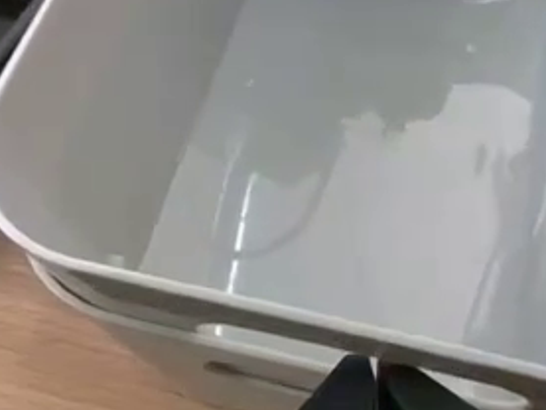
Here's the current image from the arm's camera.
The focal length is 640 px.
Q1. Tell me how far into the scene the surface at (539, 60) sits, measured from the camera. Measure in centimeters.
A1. It's roughly 23.7 centimeters from the lens.

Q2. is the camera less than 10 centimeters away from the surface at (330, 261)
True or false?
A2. false

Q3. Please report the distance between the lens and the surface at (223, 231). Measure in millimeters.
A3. About 207 millimeters from the camera.

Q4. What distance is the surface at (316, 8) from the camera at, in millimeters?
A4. 252 millimeters or so.

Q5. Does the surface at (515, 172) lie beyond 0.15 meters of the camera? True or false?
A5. true

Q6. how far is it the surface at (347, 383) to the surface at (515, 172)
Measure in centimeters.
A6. Around 15.0 centimeters, point to point.

